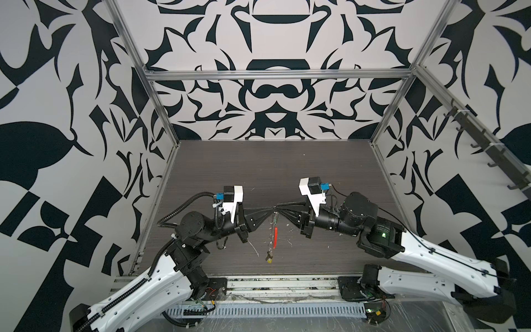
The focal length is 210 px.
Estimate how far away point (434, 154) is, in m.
0.834
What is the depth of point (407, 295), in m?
0.584
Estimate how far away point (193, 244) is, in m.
0.501
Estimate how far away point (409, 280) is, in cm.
58.8
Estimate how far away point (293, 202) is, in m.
0.533
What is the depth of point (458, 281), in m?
0.433
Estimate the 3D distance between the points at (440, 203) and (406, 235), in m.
0.472
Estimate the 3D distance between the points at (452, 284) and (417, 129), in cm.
65.3
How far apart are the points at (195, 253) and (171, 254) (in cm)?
5.7
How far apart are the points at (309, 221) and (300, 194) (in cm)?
6.4
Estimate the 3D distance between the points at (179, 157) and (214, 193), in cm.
79.7
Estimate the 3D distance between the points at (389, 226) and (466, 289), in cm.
18.5
